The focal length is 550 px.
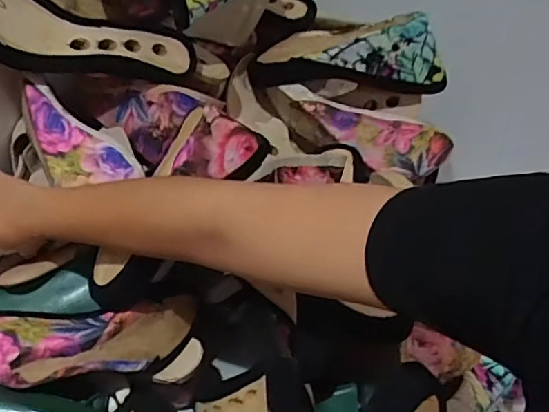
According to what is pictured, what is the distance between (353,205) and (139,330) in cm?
28.5

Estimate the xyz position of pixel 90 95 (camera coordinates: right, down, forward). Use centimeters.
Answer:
(-20.5, -12.3, 61.2)

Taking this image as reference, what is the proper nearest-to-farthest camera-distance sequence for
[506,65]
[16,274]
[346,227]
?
[346,227], [16,274], [506,65]

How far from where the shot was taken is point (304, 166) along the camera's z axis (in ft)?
1.585

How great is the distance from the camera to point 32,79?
0.577m

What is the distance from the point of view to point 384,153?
0.637 meters

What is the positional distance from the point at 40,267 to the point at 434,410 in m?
0.394

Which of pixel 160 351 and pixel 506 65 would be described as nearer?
pixel 160 351

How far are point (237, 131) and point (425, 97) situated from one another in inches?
10.39

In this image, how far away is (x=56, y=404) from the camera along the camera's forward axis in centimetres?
46.6

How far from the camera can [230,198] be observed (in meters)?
0.379

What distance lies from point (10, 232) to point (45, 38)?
204 mm

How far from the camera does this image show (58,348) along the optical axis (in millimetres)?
476

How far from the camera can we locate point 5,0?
54.5 centimetres

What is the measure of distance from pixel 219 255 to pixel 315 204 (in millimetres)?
85

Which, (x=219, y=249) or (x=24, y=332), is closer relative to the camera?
(x=219, y=249)

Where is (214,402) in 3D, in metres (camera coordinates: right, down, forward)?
(-0.061, 0.200, 0.555)

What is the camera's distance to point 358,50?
64.4 centimetres

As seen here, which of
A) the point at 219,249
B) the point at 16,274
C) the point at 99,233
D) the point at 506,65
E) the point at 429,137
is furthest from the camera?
the point at 506,65

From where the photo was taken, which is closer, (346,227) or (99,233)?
(346,227)

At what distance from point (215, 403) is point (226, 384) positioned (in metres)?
0.029

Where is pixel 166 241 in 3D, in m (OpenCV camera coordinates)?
(-0.081, 0.027, 0.414)

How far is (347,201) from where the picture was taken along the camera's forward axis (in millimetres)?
349
